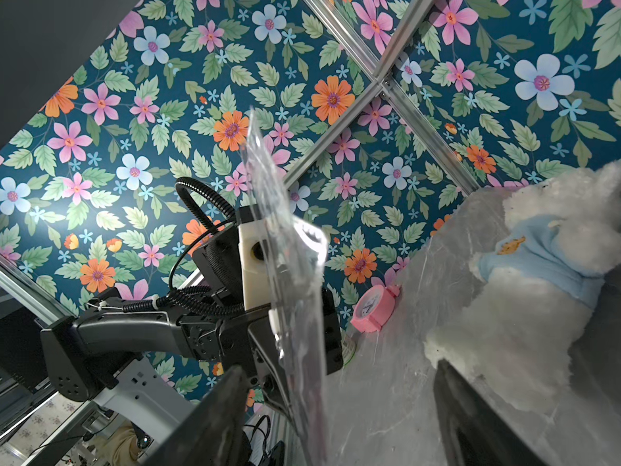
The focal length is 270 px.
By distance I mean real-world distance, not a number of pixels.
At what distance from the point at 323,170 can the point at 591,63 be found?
1.802 ft

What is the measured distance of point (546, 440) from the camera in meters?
0.24

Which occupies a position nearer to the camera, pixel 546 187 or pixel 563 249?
pixel 563 249

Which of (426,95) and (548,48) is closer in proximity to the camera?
(548,48)

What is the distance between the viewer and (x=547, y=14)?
299 mm

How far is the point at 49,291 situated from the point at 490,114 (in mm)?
1192

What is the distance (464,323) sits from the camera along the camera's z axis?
321 mm

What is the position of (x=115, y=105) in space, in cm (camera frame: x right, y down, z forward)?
(-50.6, -31.1, 74.0)

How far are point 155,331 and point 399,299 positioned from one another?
1.623 ft

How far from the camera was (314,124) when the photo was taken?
2.375ft

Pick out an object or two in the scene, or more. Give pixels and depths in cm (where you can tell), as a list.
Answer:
- pink clock [373,309]: 60.8 cm
- white plush [538,291]: 25.7 cm
- clear pouch [291,259]

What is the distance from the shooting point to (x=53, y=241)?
79.8cm

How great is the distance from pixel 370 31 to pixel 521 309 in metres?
0.62

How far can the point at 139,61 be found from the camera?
2.366ft

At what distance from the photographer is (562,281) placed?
0.25 meters

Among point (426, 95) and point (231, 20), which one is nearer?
point (426, 95)

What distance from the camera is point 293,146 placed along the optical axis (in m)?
0.73

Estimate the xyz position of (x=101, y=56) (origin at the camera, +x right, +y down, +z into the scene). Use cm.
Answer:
(-53.2, -42.5, 72.8)
